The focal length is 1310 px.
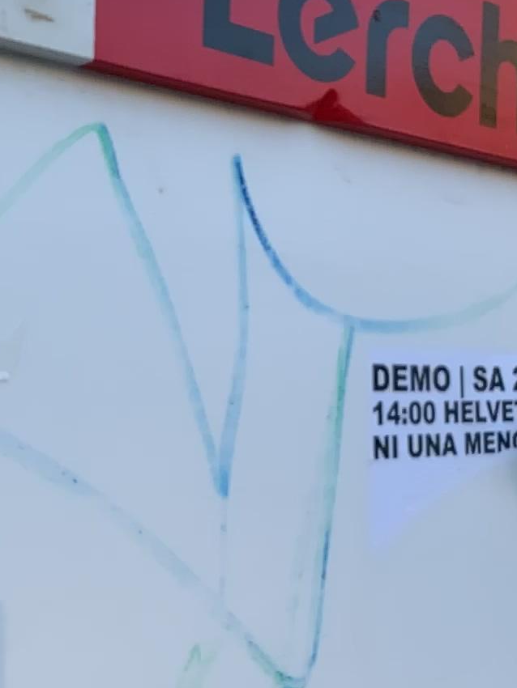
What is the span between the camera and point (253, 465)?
33.9 inches

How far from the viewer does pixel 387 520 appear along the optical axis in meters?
0.94

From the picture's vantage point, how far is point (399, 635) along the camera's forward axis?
95cm

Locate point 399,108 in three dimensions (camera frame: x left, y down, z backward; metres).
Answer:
(-0.10, -0.17, -0.94)

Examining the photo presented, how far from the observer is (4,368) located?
740 mm

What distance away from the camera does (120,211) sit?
0.80m

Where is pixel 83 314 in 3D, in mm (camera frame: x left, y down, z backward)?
(104, -18, -780)

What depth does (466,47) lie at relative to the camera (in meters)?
0.99

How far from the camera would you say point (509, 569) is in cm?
103

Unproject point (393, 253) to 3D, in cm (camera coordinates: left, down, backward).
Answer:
(-10, -7, -96)

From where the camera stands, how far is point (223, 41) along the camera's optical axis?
0.84m

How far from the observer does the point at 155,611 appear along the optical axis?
0.80 meters
